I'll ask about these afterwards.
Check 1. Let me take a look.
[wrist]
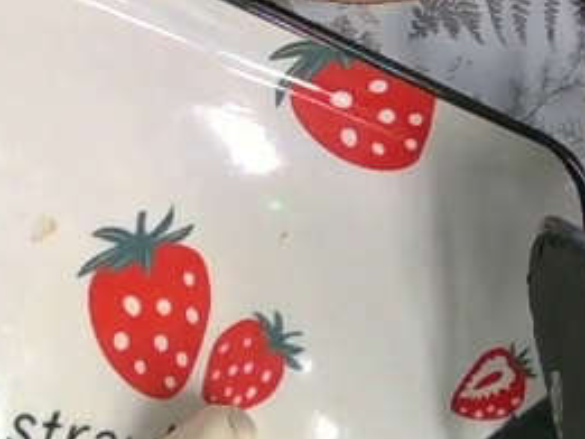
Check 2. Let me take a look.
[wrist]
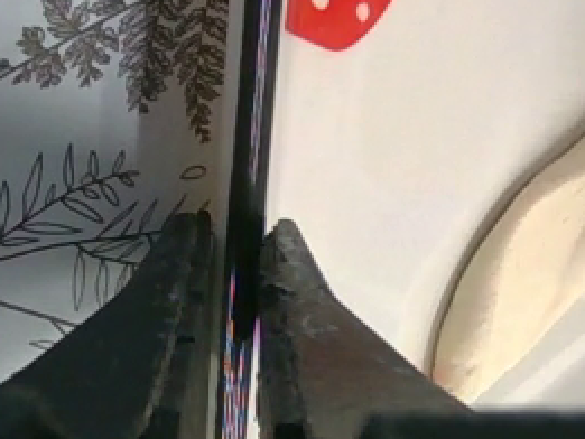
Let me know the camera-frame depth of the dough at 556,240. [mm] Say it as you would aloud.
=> two hundred forty-seven millimetres
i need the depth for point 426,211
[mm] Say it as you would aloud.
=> two hundred three millimetres
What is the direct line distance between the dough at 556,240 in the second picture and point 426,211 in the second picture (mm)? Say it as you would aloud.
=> fifty-nine millimetres
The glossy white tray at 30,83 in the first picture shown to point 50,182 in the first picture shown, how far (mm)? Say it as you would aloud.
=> thirty-three millimetres
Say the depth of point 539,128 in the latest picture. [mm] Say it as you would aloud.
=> two hundred twenty-six millimetres
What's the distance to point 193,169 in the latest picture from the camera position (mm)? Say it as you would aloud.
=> one hundred forty-seven millimetres
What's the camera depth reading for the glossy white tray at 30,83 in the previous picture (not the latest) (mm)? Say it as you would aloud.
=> three hundred seven millimetres
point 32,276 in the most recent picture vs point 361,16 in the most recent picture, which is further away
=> point 361,16 in the most recent picture
